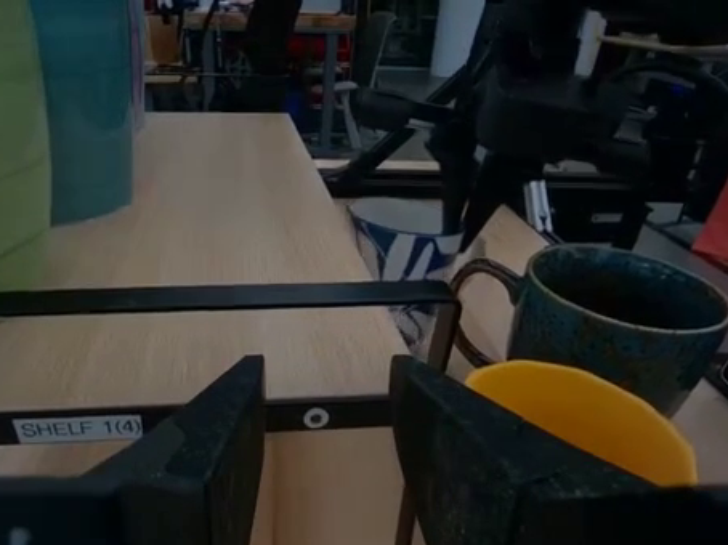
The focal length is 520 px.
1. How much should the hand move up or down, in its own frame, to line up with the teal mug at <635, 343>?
down 5.3 cm
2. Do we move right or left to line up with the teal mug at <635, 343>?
right
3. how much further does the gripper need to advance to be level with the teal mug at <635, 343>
about 13.0 cm
